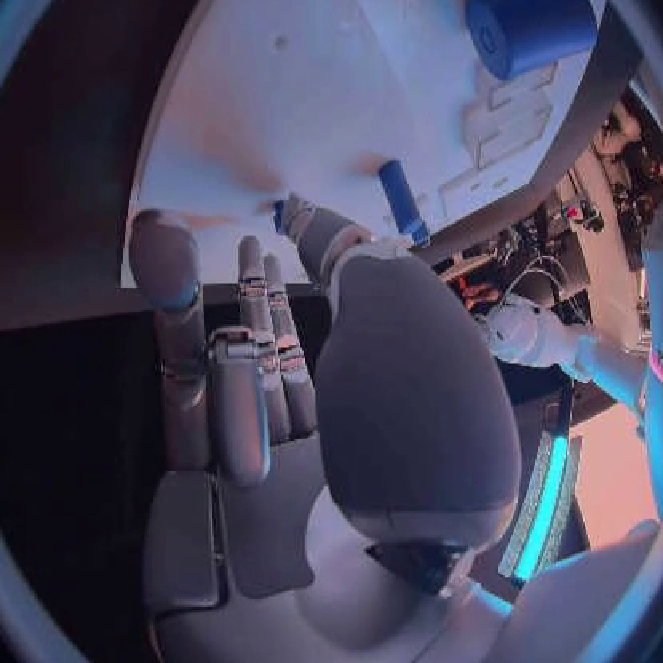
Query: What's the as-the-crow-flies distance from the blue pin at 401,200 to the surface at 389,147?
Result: 0.033 meters
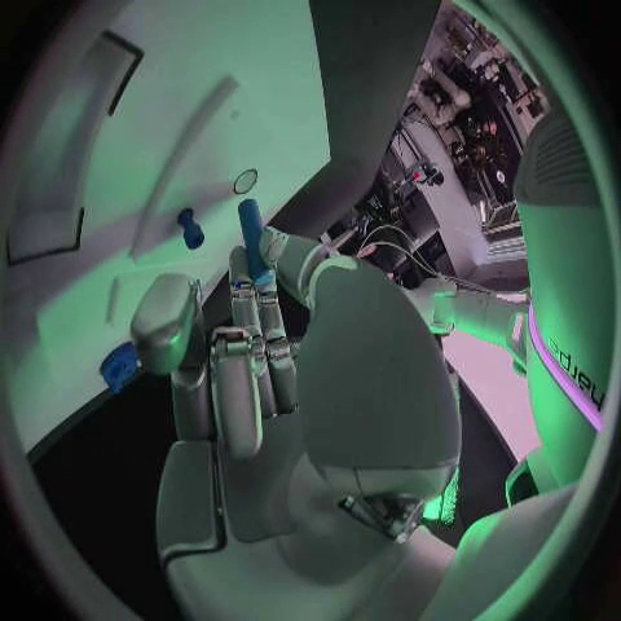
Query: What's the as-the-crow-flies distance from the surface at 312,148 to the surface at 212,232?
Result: 0.115 meters
